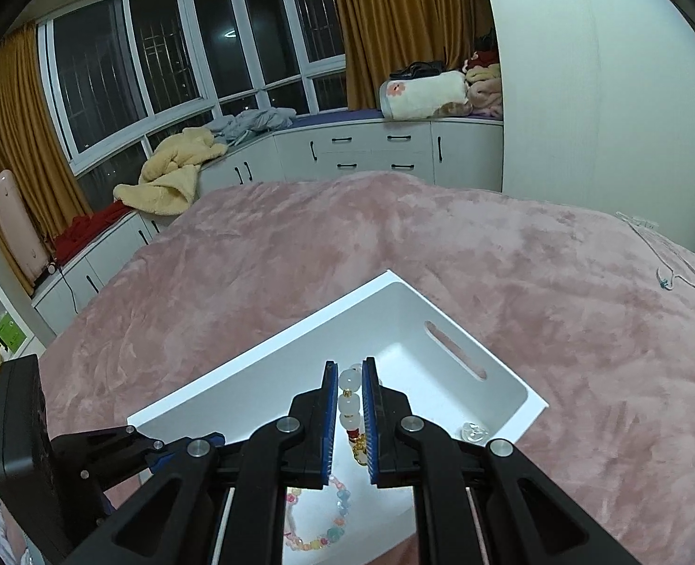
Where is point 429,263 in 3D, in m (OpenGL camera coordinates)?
(0.121, 0.029, -0.415)

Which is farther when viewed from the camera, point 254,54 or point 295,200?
point 254,54

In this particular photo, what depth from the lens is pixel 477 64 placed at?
41.01 inches

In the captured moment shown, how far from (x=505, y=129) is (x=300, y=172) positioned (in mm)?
1359

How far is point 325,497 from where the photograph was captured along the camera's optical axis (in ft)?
0.69

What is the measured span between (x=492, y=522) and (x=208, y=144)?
5.965ft

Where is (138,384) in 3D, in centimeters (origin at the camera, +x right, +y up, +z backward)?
(-33.9, -16.0, -35.5)

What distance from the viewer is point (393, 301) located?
277 mm

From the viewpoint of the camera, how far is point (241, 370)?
21.5 cm

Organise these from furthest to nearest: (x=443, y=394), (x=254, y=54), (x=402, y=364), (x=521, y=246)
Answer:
1. (x=254, y=54)
2. (x=521, y=246)
3. (x=402, y=364)
4. (x=443, y=394)

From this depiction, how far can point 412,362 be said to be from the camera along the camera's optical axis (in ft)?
1.01

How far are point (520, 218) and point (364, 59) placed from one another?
68.75 inches

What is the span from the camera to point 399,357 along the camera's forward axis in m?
0.32

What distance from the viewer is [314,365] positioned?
0.27 meters

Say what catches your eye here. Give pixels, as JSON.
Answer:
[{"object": "white bead bracelet", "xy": [349, 407]}, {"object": "coloured bead bracelet", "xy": [332, 529]}]

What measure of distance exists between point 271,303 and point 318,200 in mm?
279

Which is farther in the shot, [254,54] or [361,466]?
[254,54]

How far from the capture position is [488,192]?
598mm
